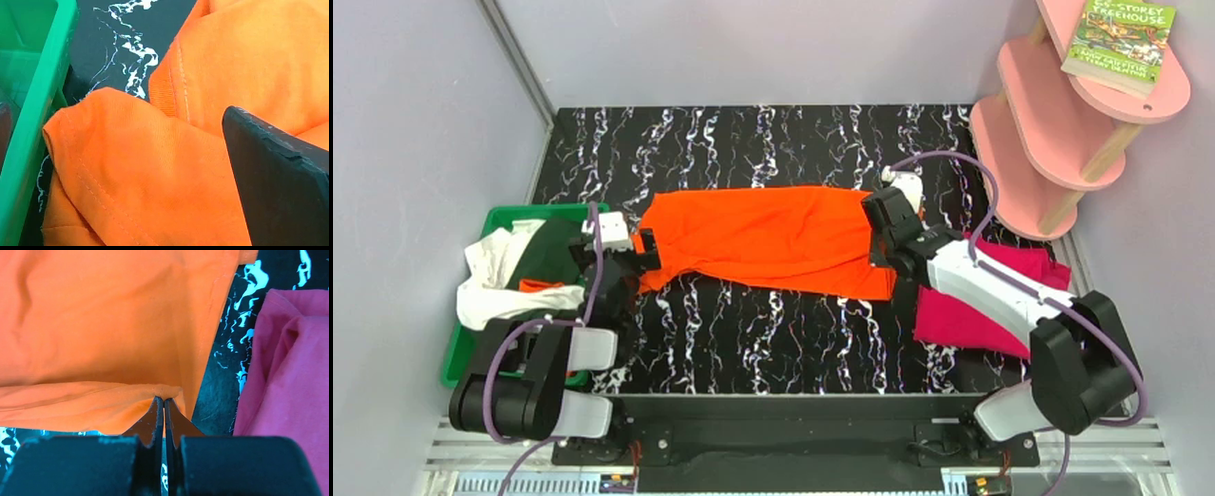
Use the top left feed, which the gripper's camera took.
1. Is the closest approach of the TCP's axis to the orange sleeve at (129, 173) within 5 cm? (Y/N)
N
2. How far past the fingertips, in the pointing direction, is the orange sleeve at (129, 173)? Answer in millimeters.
7 mm
